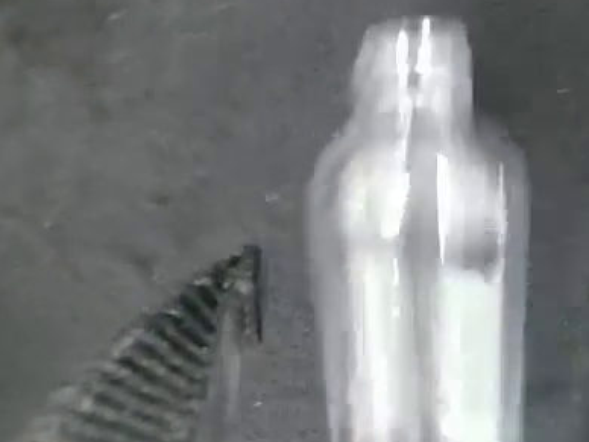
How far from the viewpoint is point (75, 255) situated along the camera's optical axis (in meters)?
0.182

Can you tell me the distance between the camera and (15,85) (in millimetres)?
164

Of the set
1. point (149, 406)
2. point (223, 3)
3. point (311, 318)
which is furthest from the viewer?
point (311, 318)

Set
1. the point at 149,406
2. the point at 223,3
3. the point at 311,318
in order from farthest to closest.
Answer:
the point at 311,318
the point at 223,3
the point at 149,406

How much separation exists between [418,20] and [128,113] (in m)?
0.071

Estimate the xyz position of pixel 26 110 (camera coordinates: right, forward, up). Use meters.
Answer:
(-0.064, 0.166, 0.027)

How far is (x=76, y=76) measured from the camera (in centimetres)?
16.1

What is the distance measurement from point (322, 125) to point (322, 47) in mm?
18

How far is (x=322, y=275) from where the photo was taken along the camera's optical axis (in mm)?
173

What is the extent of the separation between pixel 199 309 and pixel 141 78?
6.9 centimetres

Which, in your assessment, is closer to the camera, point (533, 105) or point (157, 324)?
point (157, 324)

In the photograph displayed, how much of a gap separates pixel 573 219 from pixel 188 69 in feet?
0.317

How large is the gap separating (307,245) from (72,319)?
0.226ft

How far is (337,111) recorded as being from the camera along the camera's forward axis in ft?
0.512

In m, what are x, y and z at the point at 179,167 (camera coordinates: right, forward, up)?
(-0.028, 0.167, 0.013)

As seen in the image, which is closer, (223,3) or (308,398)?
(223,3)

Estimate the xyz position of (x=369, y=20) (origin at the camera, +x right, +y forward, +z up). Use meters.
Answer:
(0.016, 0.147, 0.044)

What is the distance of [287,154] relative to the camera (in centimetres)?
16.2

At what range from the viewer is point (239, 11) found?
149 mm

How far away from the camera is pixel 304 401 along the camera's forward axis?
0.192 meters

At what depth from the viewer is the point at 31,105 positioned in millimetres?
166

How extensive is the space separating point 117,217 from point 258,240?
3.6 centimetres
